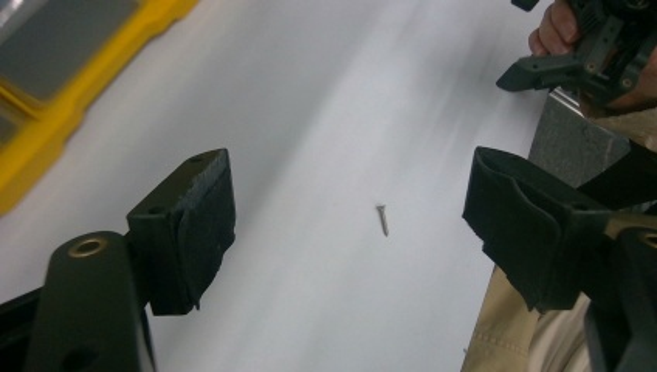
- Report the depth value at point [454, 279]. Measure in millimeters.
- 268 mm.
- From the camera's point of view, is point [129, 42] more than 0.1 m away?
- Yep.
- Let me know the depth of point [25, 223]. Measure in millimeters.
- 220 mm.
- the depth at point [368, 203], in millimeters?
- 272 mm.
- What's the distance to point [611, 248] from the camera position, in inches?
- 2.7 in.
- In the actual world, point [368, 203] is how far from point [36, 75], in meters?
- 0.234 m.
